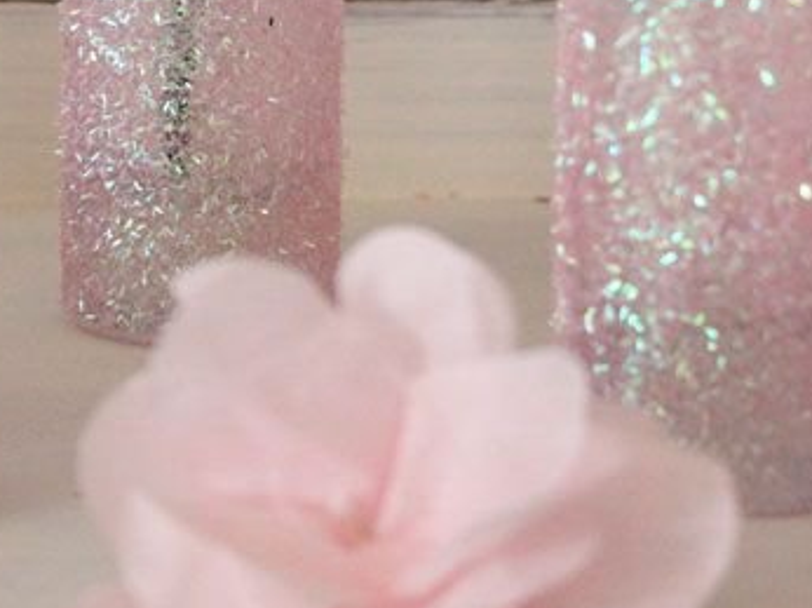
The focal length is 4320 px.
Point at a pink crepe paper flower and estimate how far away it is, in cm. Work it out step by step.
Pixel: (386, 519)
Edge pixels: (80, 473), (723, 571)
Size in the image = √((723 - 80)² + (571 - 473)²) = 650 px
True size ≈ 8.0 cm
Distance = focal length · true size / size in the image = 4320 · 8.0 / 650 = 53.2 cm
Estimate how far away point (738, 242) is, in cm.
60.5
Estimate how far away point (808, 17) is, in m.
0.60
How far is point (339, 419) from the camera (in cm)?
53.8
